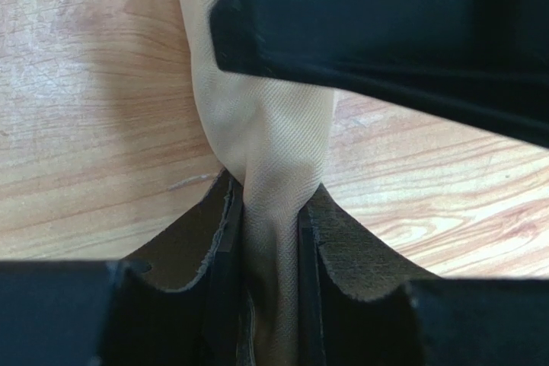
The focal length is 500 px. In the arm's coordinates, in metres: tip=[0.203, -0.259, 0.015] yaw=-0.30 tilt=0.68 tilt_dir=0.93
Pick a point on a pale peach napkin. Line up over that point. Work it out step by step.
Pale peach napkin: at (259, 119)
Going straight down, the gripper lands at: (262, 165)
Gap right in the picture ~ -0.009 m
Gap up in the picture ~ 0.023 m
Picture right, in the arm's axes = (cos(yaw), sin(yaw)) = (cos(-0.30), sin(-0.30)) = (0.955, -0.296)
Picture up, in the arm's axes = (-sin(yaw), cos(yaw)) = (0.296, 0.955)
Move = gap right * picture right + gap up * picture up = -0.009 * (0.955, -0.296) + 0.023 * (0.296, 0.955) = (-0.002, 0.025) m
New position = tip + move = (0.203, -0.259) + (-0.002, 0.025) = (0.201, -0.234) m
Distance to move = sqrt((-0.002)**2 + 0.025**2) = 0.025 m
Lined up before the move (within 0.02 m)? 0.025 >= 0.02, so no
